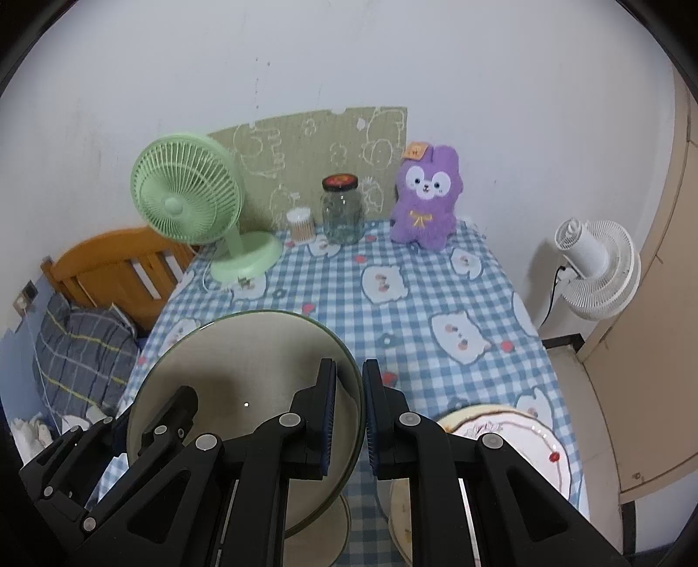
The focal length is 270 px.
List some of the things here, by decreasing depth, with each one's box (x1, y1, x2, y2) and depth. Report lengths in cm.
- cotton swab container: [286, 207, 315, 244], 53.9 cm
- glass jar: [322, 174, 364, 244], 51.2 cm
- purple plush toy: [390, 146, 463, 251], 46.5 cm
- green fan: [131, 134, 282, 283], 31.9 cm
- white plate: [389, 404, 571, 565], 21.0 cm

